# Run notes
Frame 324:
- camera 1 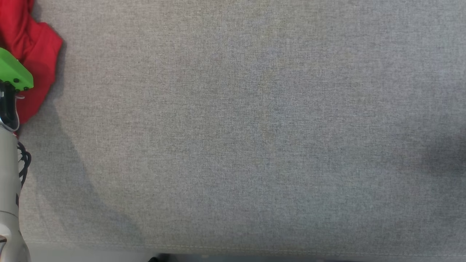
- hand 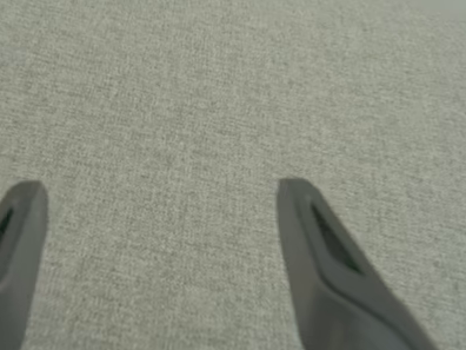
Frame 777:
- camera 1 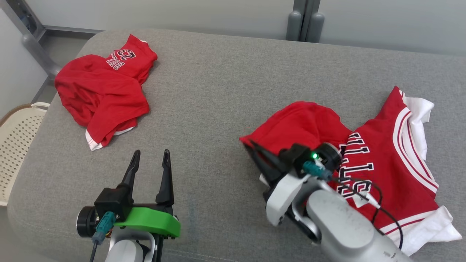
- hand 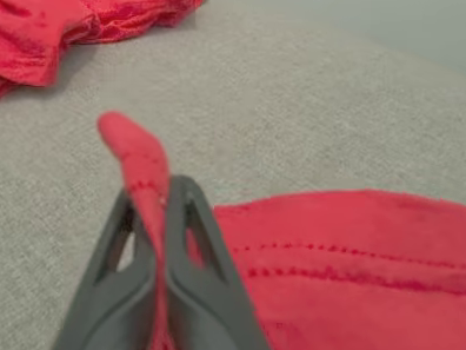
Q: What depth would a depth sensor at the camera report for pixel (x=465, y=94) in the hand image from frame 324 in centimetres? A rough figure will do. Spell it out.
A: twenty-seven centimetres
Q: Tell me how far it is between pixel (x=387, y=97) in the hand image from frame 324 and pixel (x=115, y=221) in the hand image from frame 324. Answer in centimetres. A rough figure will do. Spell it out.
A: fourteen centimetres
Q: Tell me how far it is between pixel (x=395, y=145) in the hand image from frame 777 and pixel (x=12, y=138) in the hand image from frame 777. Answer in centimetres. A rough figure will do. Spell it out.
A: twenty-one centimetres
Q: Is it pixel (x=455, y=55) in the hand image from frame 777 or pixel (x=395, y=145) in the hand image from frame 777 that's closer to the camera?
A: pixel (x=395, y=145) in the hand image from frame 777
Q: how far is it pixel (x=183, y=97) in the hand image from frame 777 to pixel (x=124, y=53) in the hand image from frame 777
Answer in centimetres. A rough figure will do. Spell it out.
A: seven centimetres
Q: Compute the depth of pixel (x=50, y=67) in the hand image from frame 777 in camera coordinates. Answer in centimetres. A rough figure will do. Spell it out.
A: thirty-four centimetres
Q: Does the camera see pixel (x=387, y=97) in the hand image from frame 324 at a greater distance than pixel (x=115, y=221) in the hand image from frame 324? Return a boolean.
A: true
